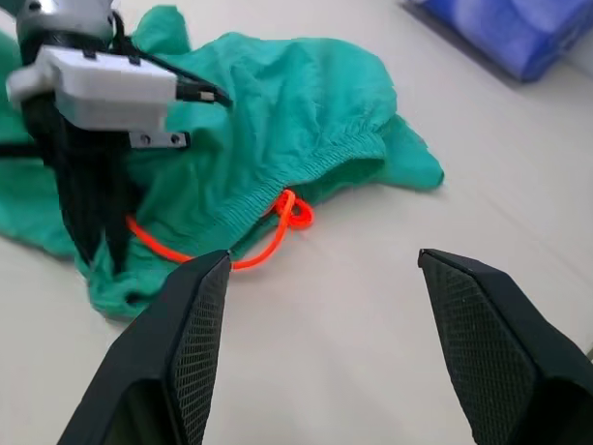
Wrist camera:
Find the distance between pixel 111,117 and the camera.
16.8 cm
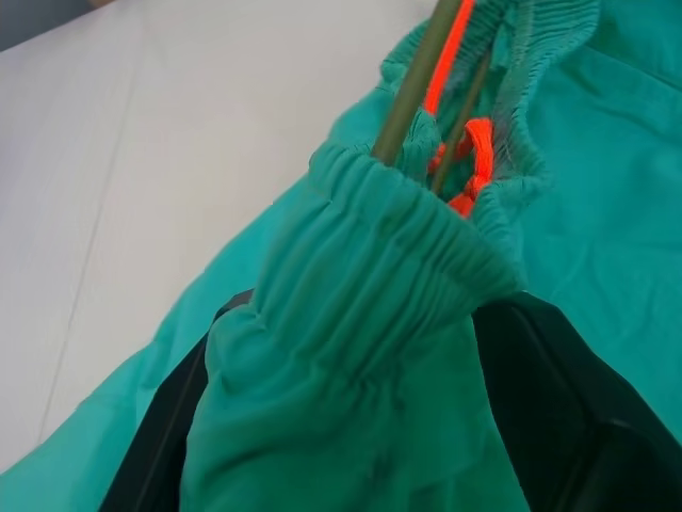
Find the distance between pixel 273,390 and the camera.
6.1 cm
